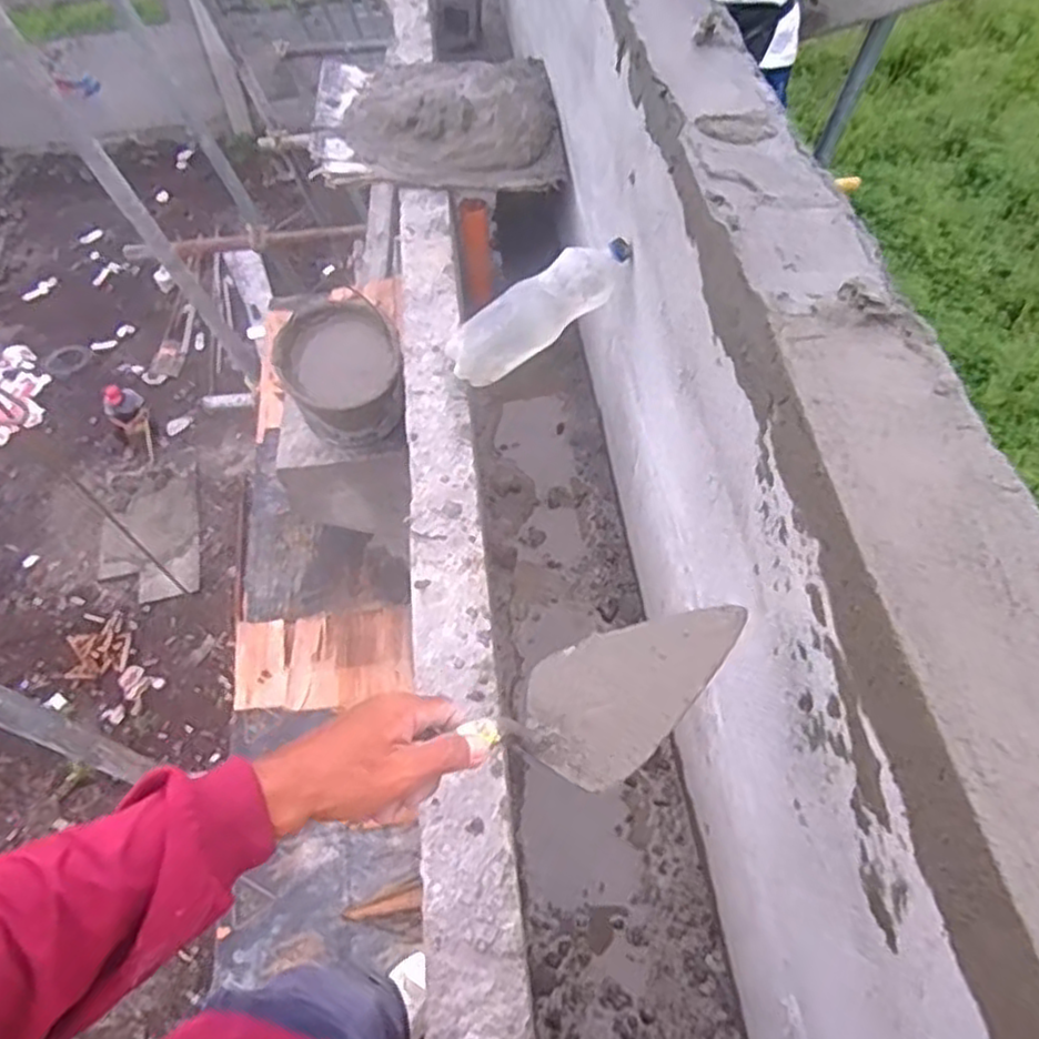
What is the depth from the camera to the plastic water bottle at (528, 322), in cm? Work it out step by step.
Edges: (454, 375), (626, 242)
Real size across the view: about 31.2 cm
Apparent size = sqrt((626 - 454)^2 + (375 - 242)^2) = 217 px
Focal length: about 780 px
Depth = focal length * real size / apparent size = 780 * 31.2 / 217 = 112.1 cm
